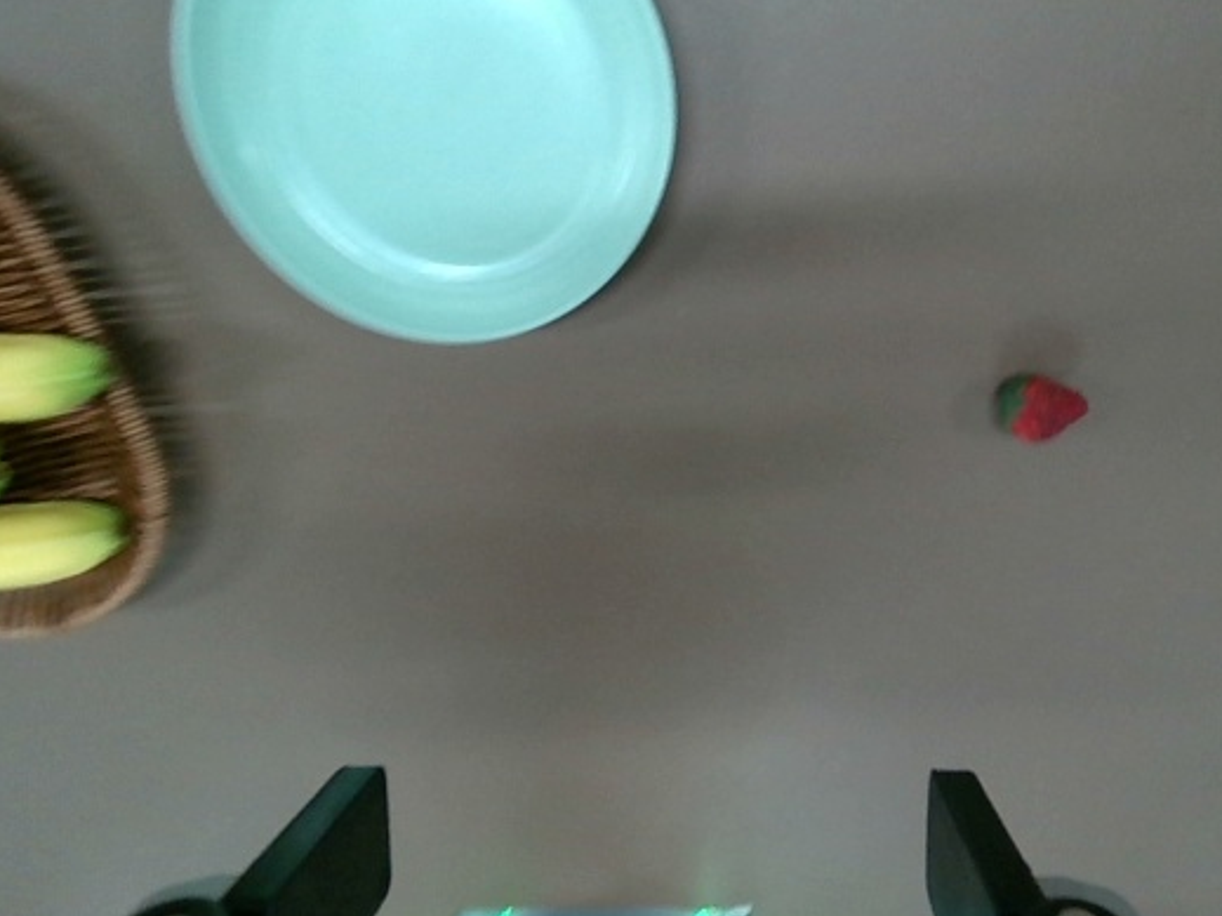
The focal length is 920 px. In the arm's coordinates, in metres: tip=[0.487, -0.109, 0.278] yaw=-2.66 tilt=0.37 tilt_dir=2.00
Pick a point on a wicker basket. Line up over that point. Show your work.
Wicker basket: pixel (22, 246)
Going straight down, the gripper lands at: (706, 303)
Gap right in the image ≈ -0.308 m
Gap up in the image ≈ 0.032 m
Image right, in the arm's axes = (cos(yaw), sin(yaw)) = (cos(-2.66), sin(-2.66)) = (-0.886, -0.463)
Image up, in the arm's axes = (-sin(yaw), cos(yaw)) = (0.463, -0.886)
Move = gap right × image right + gap up × image up = -0.308 × (-0.886, -0.463) + 0.032 × (0.463, -0.886) = (0.288, 0.114) m
Target = tip + move = (0.487, -0.109) + (0.288, 0.114) = (0.775, 0.005) m
Length of the move = √(0.288² + 0.114²) = 0.310 m
Lined up to begin with (within 0.02 m)? 0.310 ≥ 0.02, so no
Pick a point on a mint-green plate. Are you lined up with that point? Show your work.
Mint-green plate: pixel (424, 74)
Going straight down, the gripper lands at: (706, 303)
Gap right in the image ≈ -0.116 m
Gap up in the image ≈ 0.100 m
Image right, in the arm's axes = (cos(yaw), sin(yaw)) = (cos(-2.66), sin(-2.66)) = (-0.886, -0.463)
Image up, in the arm's axes = (-sin(yaw), cos(yaw)) = (0.463, -0.886)
Move = gap right × image right + gap up × image up = -0.116 × (-0.886, -0.463) + 0.100 × (0.463, -0.886) = (0.149, -0.035) m
Target = tip + move = (0.487, -0.109) + (0.149, -0.035) = (0.636, -0.144) m
Length of the move = √(0.149² + (-0.035)²) = 0.153 m
Lined up (within 0.02 m)? 0.153 ≥ 0.02, so no
